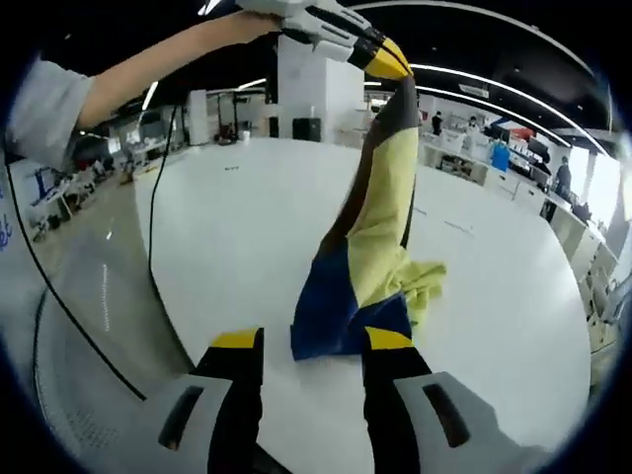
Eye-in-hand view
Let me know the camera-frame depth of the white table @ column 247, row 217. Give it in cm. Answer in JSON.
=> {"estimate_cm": 46.1}
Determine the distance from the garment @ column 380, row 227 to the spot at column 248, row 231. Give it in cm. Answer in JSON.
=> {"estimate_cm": 31.3}
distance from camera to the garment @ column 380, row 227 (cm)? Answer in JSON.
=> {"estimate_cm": 16.0}
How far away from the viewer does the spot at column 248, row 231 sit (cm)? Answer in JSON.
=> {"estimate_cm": 41.3}
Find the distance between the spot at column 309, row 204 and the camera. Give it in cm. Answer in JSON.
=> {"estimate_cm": 51.2}
